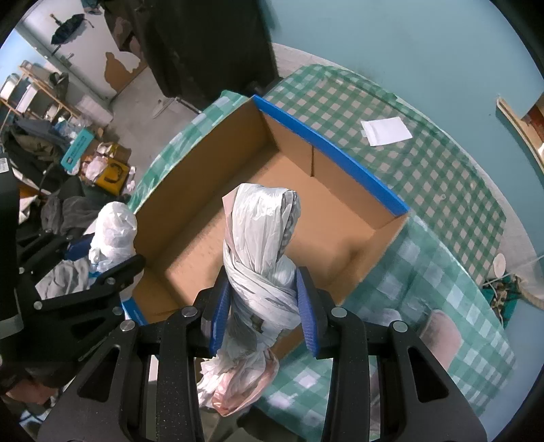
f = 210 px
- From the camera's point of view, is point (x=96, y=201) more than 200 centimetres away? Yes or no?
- No.
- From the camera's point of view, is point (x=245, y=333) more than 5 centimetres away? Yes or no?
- Yes.
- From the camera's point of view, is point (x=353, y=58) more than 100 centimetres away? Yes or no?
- No.
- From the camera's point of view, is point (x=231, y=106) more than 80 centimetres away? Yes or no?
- No.
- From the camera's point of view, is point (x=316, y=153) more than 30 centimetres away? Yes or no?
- No.
